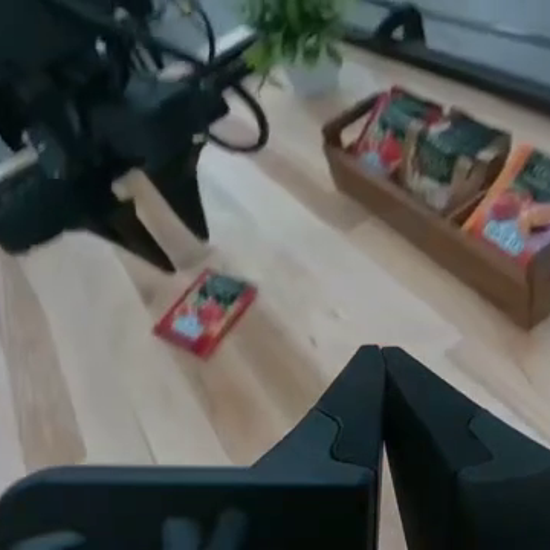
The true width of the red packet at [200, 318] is 7 centimetres.
